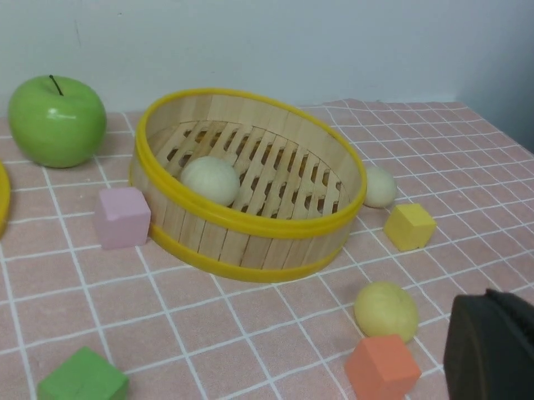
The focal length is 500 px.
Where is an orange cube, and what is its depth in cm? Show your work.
Position in the image: (384, 373)
Edge pixels: (351, 383), (411, 355)
Apparent span = sqrt((411 - 351)**2 + (383 - 355)**2) = 66 px
Physical span ~ 4.9 cm
Distance from the camera = focal length * physical span / apparent span = 500 * 4.9 / 66 = 37.1 cm
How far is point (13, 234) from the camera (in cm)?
38.7
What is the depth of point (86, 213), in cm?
43.0
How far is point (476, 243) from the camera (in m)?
0.58
